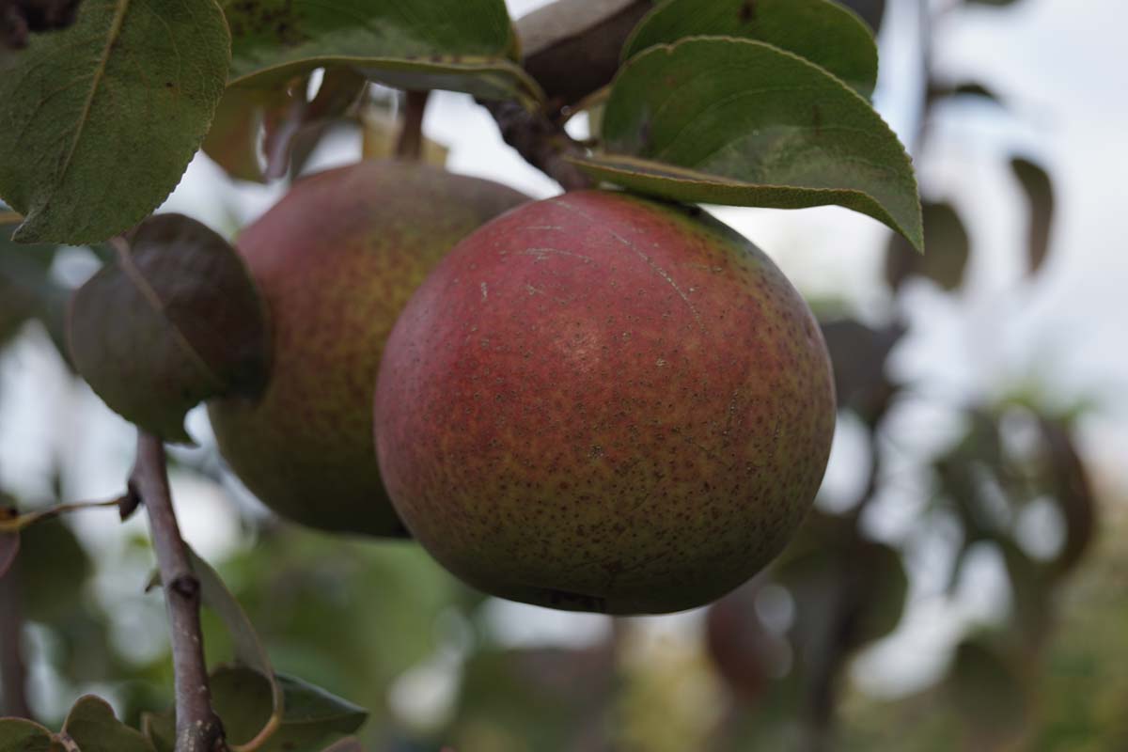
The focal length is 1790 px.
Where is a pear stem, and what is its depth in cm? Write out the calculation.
Location: (412, 126)
Endpoints: (407, 159), (418, 91)
Size in pixels = √((418 - 407)² + (159 - 91)²) = 69 px
True size ≈ 1.4 cm
Distance = focal length · true size / size in pixels = 1790 · 1.4 / 69 = 36.3 cm
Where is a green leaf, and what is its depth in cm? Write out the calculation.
Location: (752, 135)
Endpoints: (610, 101), (912, 173)
Size in pixels = √((912 - 610)² + (173 - 101)²) = 310 px
True size ≈ 5.1 cm
Distance = focal length · true size / size in pixels = 1790 · 5.1 / 310 = 29.4 cm
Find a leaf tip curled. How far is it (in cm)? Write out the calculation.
Location: (170, 325)
Endpoints: (136, 424), (202, 226)
Size in pixels = √((202 - 136)² + (424 - 226)²) = 209 px
True size ≈ 3.8 cm
Distance = focal length · true size / size in pixels = 1790 · 3.8 / 209 = 32.5 cm
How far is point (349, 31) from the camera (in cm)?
30.9
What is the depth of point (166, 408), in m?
0.322
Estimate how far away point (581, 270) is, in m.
0.287
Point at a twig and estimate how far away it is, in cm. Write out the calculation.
Location: (540, 142)
Endpoints: (484, 101), (590, 186)
Size in pixels = √((590 - 484)² + (186 - 101)²) = 136 px
True size ≈ 2.5 cm
Distance = focal length · true size / size in pixels = 1790 · 2.5 / 136 = 32.9 cm
